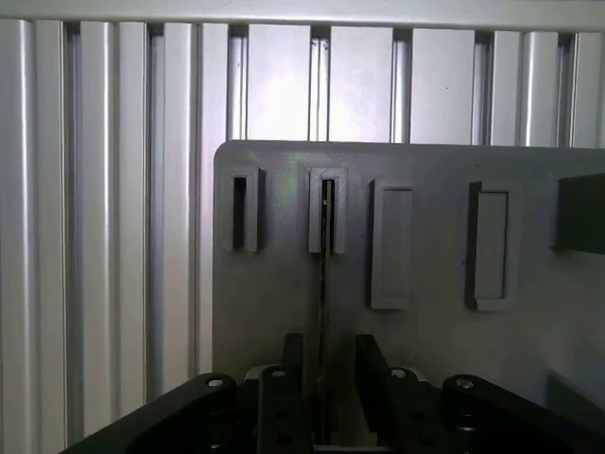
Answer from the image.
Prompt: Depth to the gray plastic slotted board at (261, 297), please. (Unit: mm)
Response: 175 mm.

